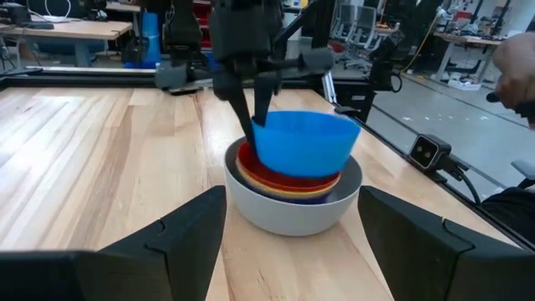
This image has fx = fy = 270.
depth of the grey bowl at 292,210: 10.0 inches.
depth of the yellow bowl at 288,193: 10.1 inches.
depth of the dark blue bowl at 314,200: 10.4 inches.
depth of the light blue bowl at 303,142: 9.4 inches.
3D dist the grey bowl at 292,210 to the light blue bowl at 303,142: 2.5 inches.
the light blue bowl at 303,142 width (real): 3.8 inches.
estimated 3D distance, the yellow bowl at 288,193 to the dark blue bowl at 314,200: 1.1 inches.
